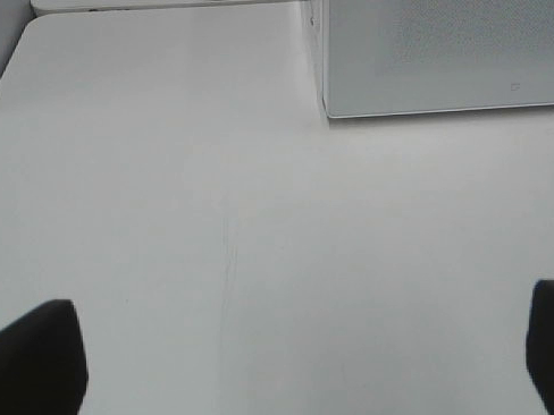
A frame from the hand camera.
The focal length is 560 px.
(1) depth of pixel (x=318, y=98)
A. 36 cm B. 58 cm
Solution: B
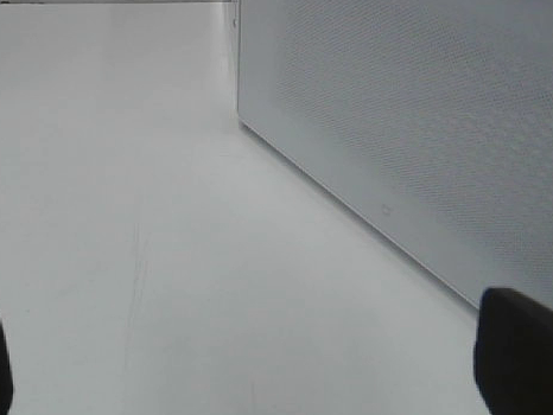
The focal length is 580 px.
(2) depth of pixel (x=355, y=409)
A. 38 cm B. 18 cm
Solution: A
